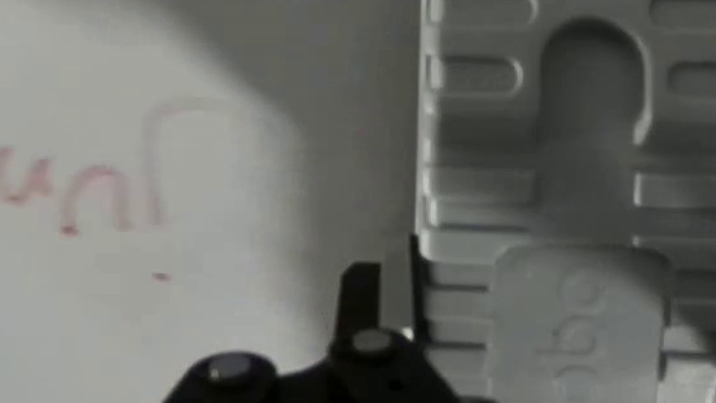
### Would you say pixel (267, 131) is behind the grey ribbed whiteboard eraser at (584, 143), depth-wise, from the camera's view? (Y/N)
Y.

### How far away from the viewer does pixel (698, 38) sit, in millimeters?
142 mm.

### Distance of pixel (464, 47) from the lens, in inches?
6 in.

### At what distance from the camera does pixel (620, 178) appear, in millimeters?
148 mm.

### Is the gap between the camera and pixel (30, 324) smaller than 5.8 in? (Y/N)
N.

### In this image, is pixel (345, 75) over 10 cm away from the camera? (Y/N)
Y.

